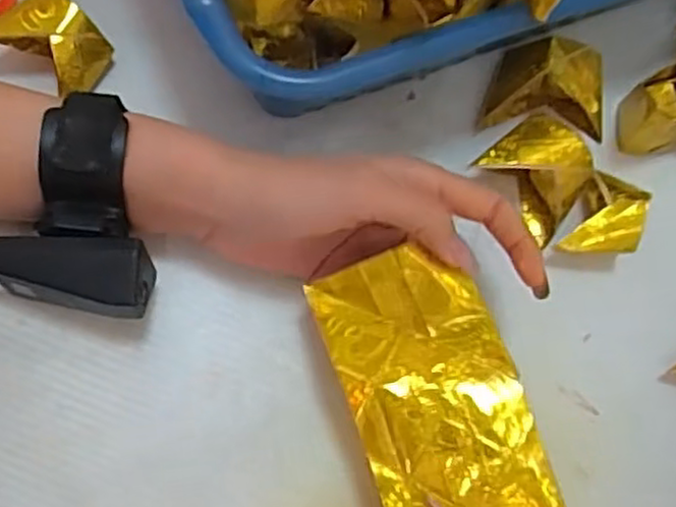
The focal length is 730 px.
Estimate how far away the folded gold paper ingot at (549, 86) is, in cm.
36.8
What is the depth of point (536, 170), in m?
0.343
